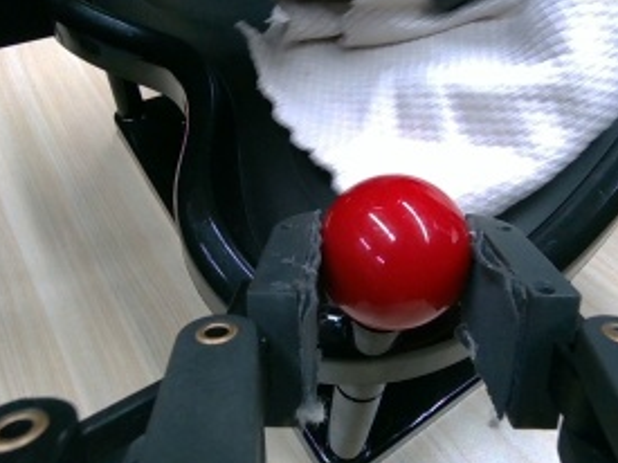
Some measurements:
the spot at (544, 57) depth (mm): 137
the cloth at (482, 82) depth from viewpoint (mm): 142
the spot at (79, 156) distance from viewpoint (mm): 321
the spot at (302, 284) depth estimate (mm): 75
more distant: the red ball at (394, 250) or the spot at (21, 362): spot at (21, 362)
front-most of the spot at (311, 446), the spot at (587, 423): spot at (587, 423)
